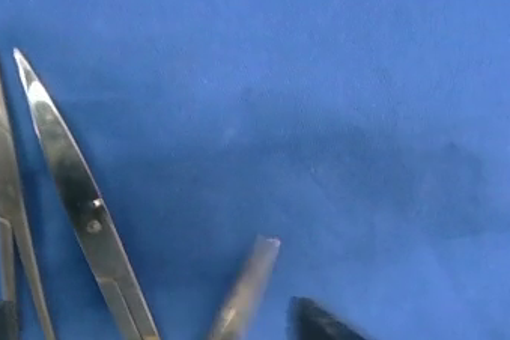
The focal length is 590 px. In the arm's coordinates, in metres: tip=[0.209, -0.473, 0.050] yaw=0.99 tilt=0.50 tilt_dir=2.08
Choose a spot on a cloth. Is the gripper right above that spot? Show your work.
Cloth: pixel (354, 56)
Spot straight below the gripper: (132, 261)
Error right in the picture ≈ 0.064 m
Error up in the picture ≈ 0.058 m
Picture right, in the arm's axes = (cos(yaw), sin(yaw)) = (cos(0.99), sin(0.99)) = (0.549, 0.836)
Picture up, in the arm's axes = (-sin(yaw), cos(yaw)) = (-0.836, 0.549)
Move = error right * picture right + error up * picture up = 0.064 * (0.549, 0.836) + 0.058 * (-0.836, 0.549) = (-0.013, 0.085) m
Target = tip + move = (0.209, -0.473) + (-0.013, 0.085) = (0.196, -0.388) m
Length of the move = sqrt((-0.013)^2 + 0.085^2) = 0.086 m
Lined up (within 0.02 m)? 0.086 >= 0.02, so no
